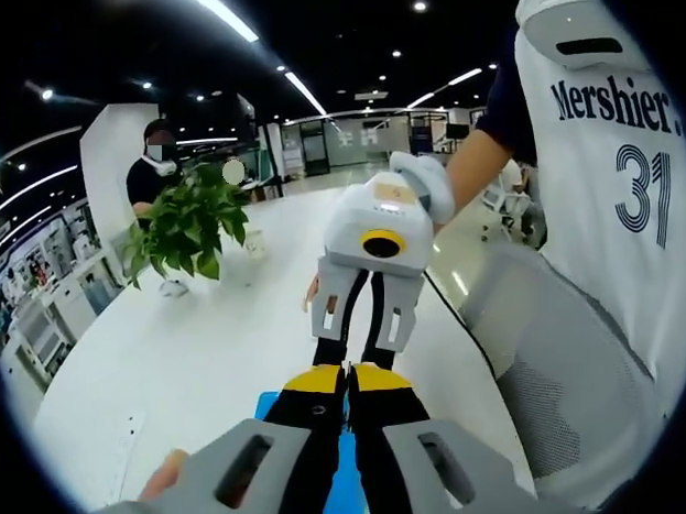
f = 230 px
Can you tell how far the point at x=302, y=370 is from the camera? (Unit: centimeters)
33.3 cm
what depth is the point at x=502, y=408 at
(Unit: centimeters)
20.5 cm
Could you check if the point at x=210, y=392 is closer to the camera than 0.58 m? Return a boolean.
true
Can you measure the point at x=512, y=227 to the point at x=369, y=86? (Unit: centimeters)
427.5 cm
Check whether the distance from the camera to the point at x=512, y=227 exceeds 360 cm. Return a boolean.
false
